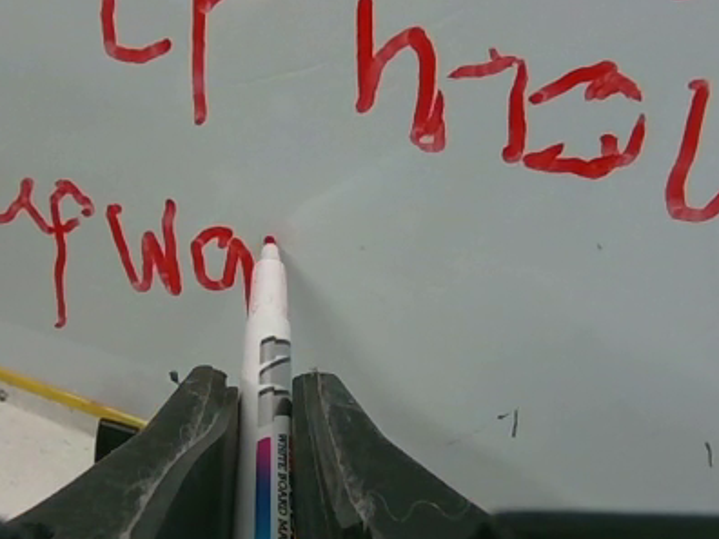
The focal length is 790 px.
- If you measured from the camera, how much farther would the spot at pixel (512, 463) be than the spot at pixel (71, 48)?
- 3.0 centimetres.
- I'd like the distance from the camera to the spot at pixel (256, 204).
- 19.2 centimetres.
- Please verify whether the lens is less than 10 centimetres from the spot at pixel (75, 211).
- Nope.
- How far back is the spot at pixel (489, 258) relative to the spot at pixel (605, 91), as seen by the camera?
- 2.7 centimetres.
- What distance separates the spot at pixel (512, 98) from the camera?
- 16.1 centimetres.
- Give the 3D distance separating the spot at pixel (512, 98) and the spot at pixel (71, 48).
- 10.4 centimetres.
